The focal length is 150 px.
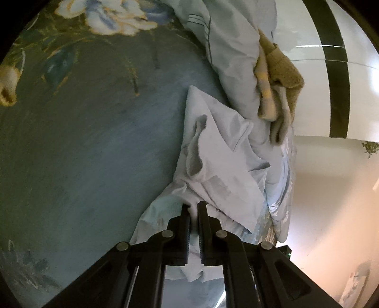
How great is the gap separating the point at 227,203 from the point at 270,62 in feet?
0.99

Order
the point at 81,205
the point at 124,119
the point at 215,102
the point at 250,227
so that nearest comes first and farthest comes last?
the point at 81,205
the point at 124,119
the point at 215,102
the point at 250,227

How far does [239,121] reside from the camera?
0.24 meters

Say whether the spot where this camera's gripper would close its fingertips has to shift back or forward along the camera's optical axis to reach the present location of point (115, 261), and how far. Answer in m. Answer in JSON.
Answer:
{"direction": "back", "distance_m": 0.079}

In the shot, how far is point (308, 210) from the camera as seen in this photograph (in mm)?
1915

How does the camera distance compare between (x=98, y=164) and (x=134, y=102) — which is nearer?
(x=98, y=164)

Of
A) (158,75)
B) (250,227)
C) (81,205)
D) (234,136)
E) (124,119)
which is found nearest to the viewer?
(81,205)

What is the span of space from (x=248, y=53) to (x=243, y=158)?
0.23 meters

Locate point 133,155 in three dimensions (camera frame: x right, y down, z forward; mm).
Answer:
(-59, -11, 141)

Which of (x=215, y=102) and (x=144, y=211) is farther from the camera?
(x=215, y=102)

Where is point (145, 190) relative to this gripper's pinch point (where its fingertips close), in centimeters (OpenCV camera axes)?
(-5.1, -0.7, 2.2)

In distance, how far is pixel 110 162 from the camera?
123 millimetres

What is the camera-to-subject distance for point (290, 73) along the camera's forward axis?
20.8cm

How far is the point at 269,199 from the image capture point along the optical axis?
0.52m

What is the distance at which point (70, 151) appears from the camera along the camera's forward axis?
3.66 inches

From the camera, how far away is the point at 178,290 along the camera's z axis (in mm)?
189

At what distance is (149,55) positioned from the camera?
139 mm

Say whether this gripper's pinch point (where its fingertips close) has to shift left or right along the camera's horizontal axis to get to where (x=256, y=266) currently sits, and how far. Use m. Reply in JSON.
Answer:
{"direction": "right", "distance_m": 0.035}

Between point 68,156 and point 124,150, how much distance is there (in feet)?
0.19

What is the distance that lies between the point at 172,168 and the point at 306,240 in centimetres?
268.9

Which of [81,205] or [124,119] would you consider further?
[124,119]

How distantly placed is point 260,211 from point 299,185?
8.689 ft

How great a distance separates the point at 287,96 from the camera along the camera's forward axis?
263mm

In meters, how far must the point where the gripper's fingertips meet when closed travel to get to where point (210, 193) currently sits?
0.08

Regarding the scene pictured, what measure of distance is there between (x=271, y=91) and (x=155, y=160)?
0.911 feet

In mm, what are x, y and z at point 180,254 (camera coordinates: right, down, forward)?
(-6, 48, 68)

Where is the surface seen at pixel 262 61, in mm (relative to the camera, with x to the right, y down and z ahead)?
(143, -210, 212)
